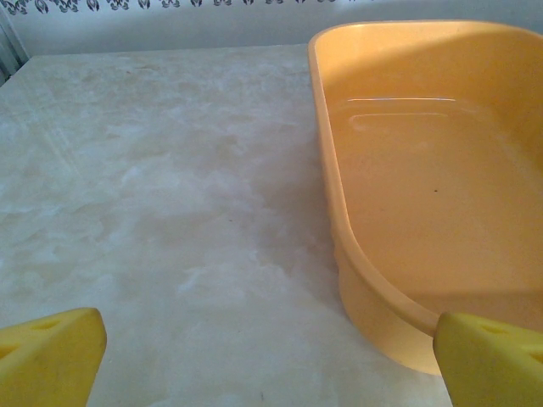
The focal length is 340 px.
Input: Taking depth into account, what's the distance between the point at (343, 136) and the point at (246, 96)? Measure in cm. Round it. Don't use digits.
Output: eleven centimetres
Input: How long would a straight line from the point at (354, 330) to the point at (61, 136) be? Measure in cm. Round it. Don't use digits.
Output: twenty-eight centimetres
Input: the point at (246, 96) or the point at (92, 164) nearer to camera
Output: the point at (92, 164)
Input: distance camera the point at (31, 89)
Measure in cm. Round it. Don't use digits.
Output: thirty-four centimetres
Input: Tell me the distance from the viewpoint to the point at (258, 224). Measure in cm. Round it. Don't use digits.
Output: twenty-one centimetres
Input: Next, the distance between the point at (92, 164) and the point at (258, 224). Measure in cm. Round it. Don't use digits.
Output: fourteen centimetres
